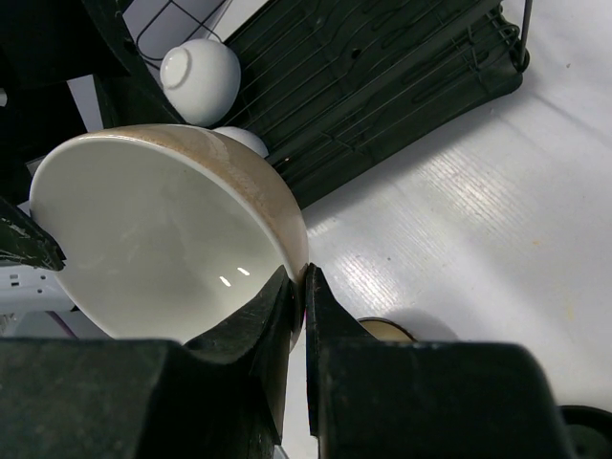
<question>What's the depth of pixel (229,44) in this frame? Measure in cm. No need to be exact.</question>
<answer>About 57 centimeters.</answer>
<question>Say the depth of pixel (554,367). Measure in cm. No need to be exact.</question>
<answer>About 36 centimeters.</answer>
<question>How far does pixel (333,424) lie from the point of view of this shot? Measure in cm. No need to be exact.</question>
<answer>About 3 centimeters.</answer>
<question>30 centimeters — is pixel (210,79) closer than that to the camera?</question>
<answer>No.</answer>
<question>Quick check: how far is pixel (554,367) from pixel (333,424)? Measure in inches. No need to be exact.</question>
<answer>About 16 inches.</answer>
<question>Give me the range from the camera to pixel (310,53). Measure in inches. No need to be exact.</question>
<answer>About 20 inches.</answer>
